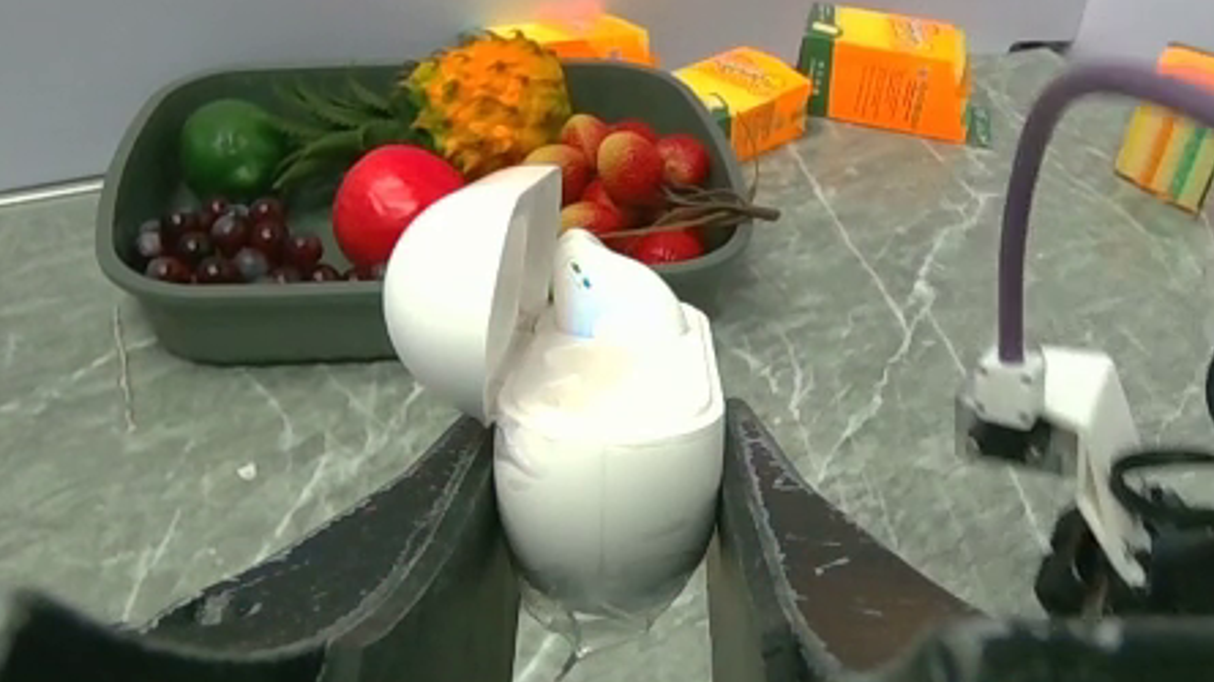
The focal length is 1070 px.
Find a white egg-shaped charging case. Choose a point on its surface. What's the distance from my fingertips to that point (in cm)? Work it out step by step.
Where the fingertips would meet: at (625, 415), depth ≈ 14.9 cm
White egg-shaped charging case: at (557, 342), depth ≈ 12.7 cm
Forward = object depth - fingertip depth = 12.7 - 14.9 = -2.2 cm
Right of the fingertips ≈ -0.7 cm
Down from the fingertips ≈ -1.1 cm
Total distance = sqrt(forward^2 + right^2 + down^2) = sqrt((-2.2)^2 + (-0.7)^2 + (-1.1)^2) = 2.6 cm
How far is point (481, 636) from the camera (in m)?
0.10
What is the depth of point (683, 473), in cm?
10.6
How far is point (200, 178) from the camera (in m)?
0.64
